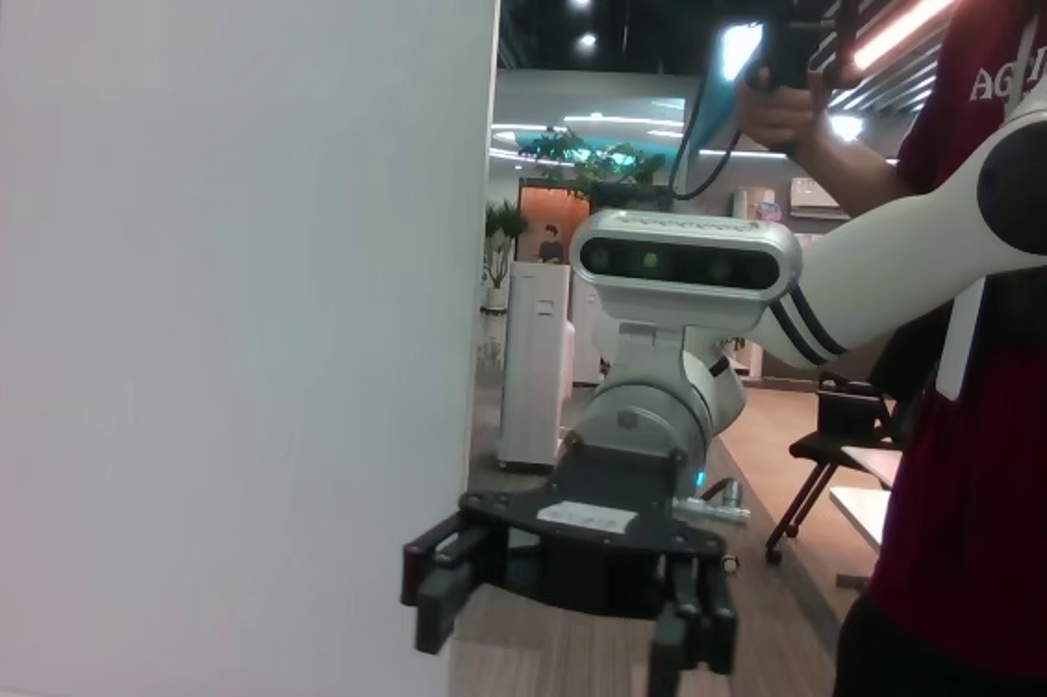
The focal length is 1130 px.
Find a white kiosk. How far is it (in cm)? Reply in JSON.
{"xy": [532, 366], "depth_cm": 421.7}
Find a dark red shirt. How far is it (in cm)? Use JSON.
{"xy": [973, 421], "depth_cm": 83.8}
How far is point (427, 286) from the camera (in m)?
0.812
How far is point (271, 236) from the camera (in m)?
0.829
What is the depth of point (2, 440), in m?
0.876
